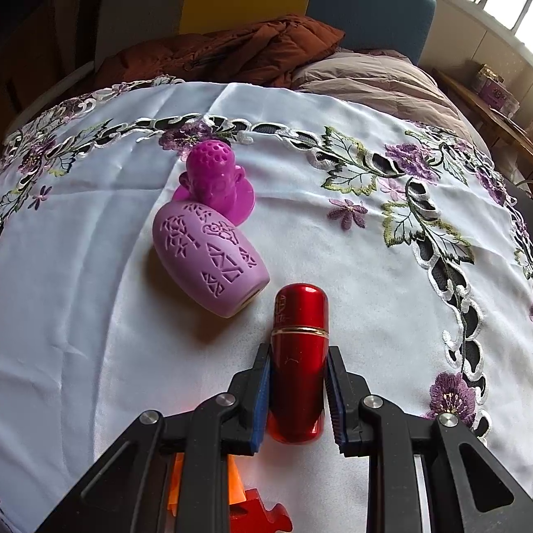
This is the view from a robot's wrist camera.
**Question:** As the camera sees it, on which side, left or right, is the red metal capsule near [299, 361] free to be touched without a sideways swipe also catching the lilac patterned egg near [209, 263]?
**Answer:** right

**Question:** Sweeping a ruler's edge top-to-bottom across the picture, which object does it meet first, the red metal capsule near [299, 361] or the lilac patterned egg near [209, 263]?
**Answer:** the lilac patterned egg

**Question:** If the wrist camera were rolled a full turn about its viewing axis before the shot, which side of the red metal capsule near [299, 361] would the lilac patterned egg near [209, 263] appear on, right or left?
**Answer:** left

**Question:** A horizontal line sweeps up the photo from the bottom edge. Which of the red metal capsule near [299, 361] or the lilac patterned egg near [209, 263] does it touch first?
**Answer:** the red metal capsule

